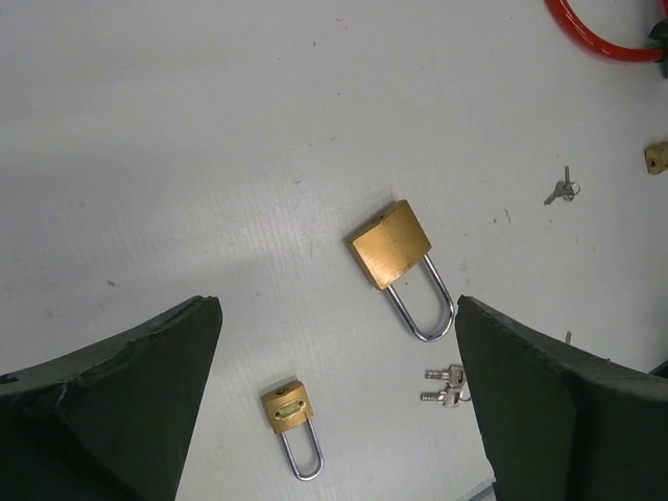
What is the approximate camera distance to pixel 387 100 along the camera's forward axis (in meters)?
0.31

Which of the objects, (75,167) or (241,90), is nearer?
(75,167)

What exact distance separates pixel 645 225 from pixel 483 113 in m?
0.26

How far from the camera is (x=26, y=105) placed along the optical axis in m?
0.22

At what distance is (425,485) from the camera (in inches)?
13.62

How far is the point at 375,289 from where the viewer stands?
12.43 inches

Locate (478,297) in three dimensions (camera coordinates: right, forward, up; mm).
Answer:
(127, 359, -38)

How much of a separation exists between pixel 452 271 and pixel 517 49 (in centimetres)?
20.9

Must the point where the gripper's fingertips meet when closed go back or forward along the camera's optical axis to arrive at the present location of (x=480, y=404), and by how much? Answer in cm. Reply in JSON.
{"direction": "back", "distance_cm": 2.8}

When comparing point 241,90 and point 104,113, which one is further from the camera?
point 241,90

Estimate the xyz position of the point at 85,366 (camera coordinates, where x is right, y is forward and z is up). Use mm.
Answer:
(-51, 82, -23)

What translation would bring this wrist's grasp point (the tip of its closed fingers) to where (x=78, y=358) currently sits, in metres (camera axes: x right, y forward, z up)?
(-0.055, -0.062, -0.004)

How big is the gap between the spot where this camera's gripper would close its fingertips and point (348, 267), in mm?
157

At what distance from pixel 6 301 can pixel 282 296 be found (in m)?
0.16

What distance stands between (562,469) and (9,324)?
0.872ft

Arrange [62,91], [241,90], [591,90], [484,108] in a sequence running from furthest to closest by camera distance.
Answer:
[591,90] > [484,108] > [241,90] > [62,91]

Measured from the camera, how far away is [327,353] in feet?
0.99

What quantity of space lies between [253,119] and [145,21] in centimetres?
8.2

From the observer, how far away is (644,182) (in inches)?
17.69

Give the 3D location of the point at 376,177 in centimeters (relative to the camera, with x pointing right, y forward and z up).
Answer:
(3.2, 31.1, 5.8)

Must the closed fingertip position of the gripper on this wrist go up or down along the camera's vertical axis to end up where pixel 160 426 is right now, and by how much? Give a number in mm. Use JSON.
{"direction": "down", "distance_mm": 26}

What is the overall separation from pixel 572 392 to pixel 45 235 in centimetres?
25.9

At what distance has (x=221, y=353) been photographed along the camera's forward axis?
0.27m

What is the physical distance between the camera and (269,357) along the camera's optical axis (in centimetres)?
28.5

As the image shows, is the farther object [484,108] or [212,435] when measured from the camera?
[484,108]

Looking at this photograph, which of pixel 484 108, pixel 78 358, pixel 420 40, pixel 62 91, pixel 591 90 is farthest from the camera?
pixel 591 90

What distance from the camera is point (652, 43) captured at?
0.44 m
